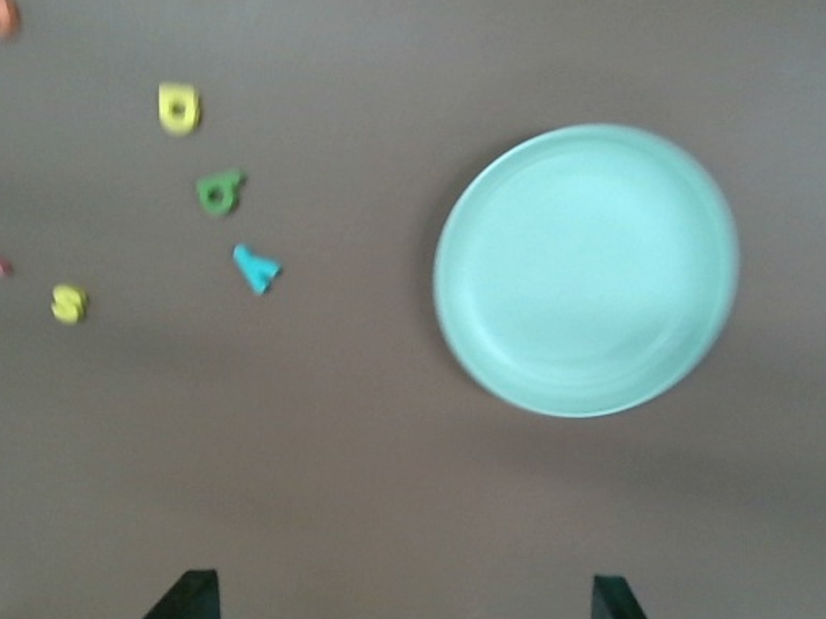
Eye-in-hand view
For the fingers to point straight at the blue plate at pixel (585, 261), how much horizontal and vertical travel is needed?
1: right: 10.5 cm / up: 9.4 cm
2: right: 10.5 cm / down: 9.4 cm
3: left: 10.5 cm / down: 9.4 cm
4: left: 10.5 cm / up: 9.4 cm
1
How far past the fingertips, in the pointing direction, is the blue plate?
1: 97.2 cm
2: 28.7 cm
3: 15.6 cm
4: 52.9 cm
2
